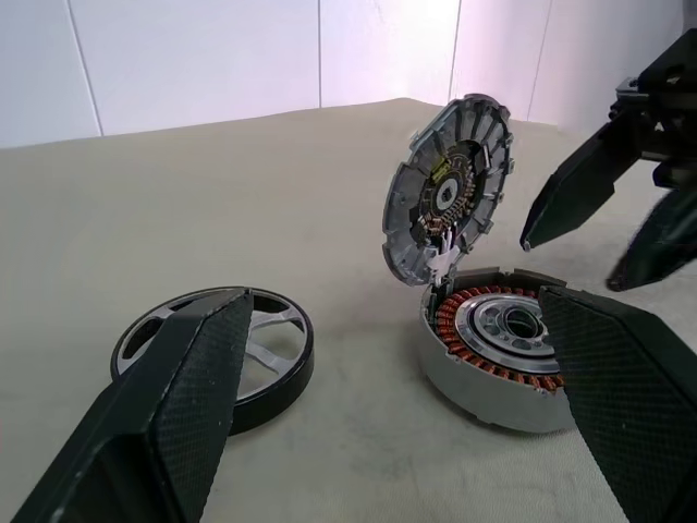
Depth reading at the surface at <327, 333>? Approximately 24 centimeters.
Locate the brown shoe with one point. I can't spot any brown shoe.
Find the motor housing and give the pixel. <497, 349>
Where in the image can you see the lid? <449, 202>
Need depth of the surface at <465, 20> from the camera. Approximately 90 centimeters.
